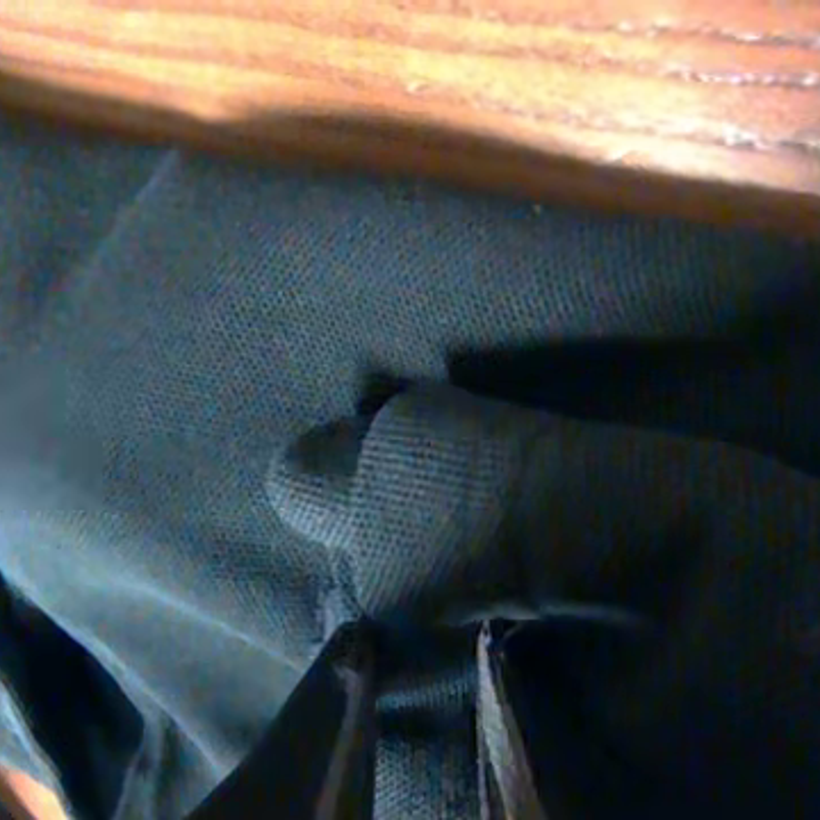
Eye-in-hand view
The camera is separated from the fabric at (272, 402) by four inches.
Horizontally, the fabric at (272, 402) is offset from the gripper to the left.
